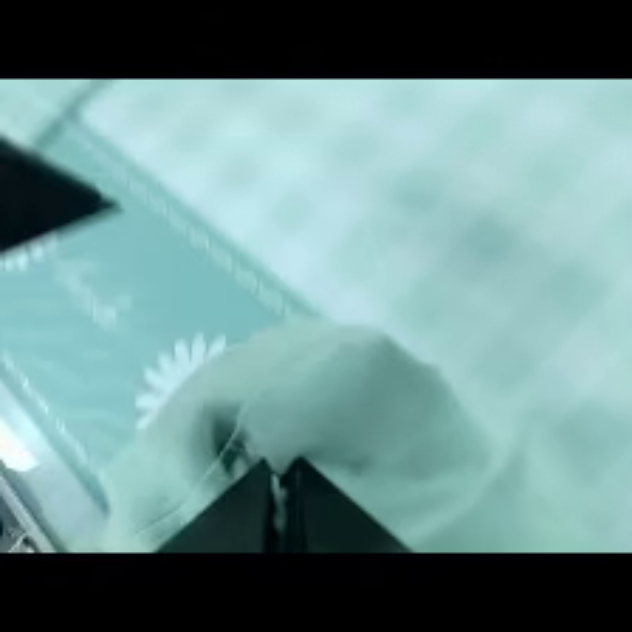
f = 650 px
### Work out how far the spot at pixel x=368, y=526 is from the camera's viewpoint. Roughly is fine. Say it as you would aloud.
one hundred forty-four millimetres

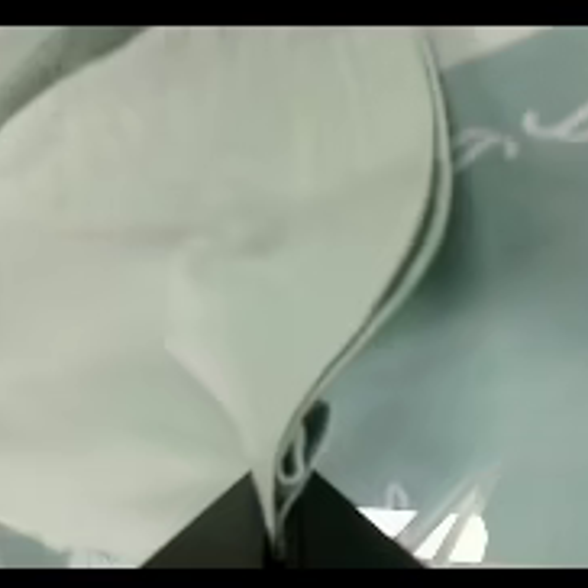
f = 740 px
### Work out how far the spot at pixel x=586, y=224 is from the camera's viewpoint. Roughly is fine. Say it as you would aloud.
one hundred sixty-eight millimetres

